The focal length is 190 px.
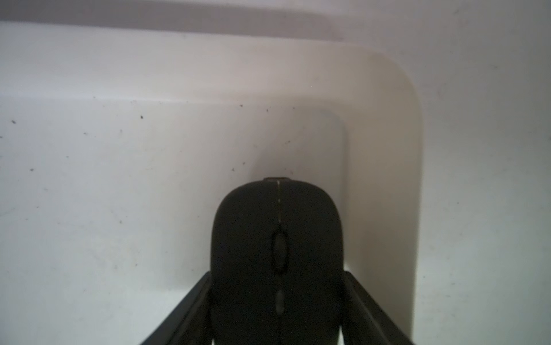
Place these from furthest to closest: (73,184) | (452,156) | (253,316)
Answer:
(452,156) → (73,184) → (253,316)

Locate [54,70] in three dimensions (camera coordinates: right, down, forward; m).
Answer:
(-0.100, -0.042, 0.087)

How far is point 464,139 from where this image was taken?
0.391 ft

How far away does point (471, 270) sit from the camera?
4.95 inches

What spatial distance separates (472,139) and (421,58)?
5.7cm

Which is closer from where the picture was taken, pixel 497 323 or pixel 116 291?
pixel 116 291

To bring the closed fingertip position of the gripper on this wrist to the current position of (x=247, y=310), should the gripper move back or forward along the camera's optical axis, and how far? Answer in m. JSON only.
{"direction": "back", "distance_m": 0.024}

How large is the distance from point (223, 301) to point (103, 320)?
0.082 meters

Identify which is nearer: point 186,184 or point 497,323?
point 186,184

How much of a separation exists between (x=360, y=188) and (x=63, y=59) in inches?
6.06

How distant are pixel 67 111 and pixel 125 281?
0.272ft

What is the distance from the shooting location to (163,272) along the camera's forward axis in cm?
10.2

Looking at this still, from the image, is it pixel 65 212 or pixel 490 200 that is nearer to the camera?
pixel 65 212

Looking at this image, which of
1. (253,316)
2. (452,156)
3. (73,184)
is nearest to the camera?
(253,316)

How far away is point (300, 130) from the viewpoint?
0.342 ft

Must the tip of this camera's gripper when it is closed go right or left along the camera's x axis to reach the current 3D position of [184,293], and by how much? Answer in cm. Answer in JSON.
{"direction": "left", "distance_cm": 5.0}

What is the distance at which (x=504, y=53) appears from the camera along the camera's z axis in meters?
0.119

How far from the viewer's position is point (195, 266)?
104 mm

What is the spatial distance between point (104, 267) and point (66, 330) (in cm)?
3.6

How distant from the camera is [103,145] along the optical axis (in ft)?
0.310

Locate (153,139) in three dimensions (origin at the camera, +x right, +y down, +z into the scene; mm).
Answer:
(-61, -15, 97)

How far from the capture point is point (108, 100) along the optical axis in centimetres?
9.3

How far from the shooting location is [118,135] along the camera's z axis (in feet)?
0.311

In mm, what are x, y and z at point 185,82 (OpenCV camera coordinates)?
(-43, -40, 93)

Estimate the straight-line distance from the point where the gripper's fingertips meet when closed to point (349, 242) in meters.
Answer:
0.049

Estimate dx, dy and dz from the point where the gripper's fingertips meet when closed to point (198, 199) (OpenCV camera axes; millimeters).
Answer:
(-41, -37, 6)

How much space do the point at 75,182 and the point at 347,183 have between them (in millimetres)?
140
